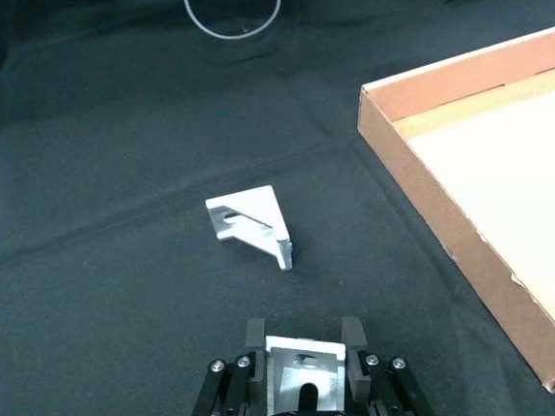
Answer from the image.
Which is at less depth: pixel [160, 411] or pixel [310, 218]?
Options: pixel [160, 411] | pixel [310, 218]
pixel [160, 411]
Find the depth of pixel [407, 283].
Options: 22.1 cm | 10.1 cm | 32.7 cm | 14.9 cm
22.1 cm
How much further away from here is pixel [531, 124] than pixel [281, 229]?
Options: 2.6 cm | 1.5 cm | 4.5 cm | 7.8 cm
7.8 cm
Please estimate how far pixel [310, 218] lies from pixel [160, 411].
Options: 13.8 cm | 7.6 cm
13.8 cm
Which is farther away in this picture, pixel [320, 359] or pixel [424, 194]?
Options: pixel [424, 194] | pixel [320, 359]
pixel [424, 194]
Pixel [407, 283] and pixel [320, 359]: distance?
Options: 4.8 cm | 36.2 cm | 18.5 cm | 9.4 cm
9.4 cm
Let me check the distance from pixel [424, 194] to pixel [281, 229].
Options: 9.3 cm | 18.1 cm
9.3 cm
